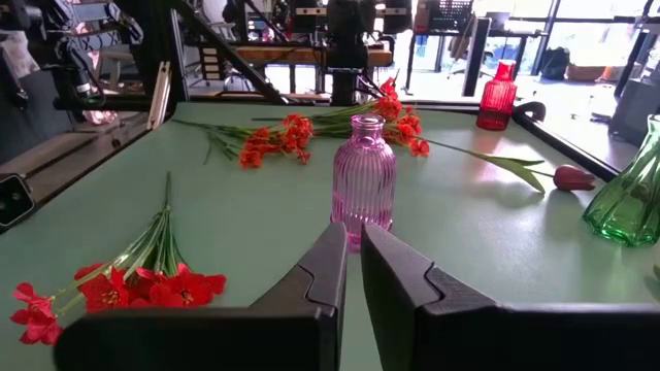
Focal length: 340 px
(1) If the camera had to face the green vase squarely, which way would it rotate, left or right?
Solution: right
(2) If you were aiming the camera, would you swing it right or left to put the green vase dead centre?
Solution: right
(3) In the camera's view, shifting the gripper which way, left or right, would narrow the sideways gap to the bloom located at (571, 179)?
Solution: right
